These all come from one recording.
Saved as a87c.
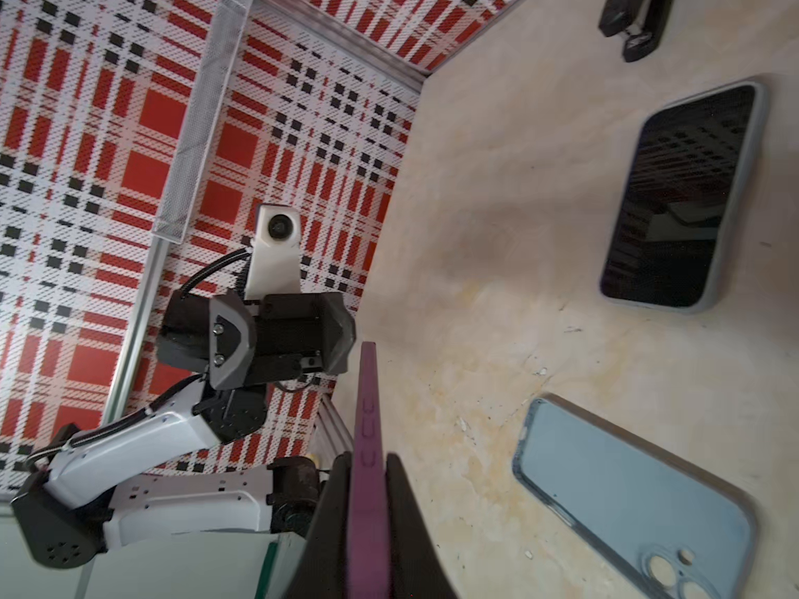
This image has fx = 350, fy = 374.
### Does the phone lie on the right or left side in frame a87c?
right

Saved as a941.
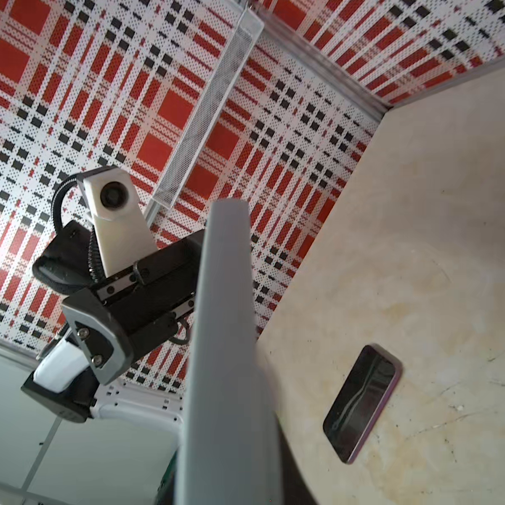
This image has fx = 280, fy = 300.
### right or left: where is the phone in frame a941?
right

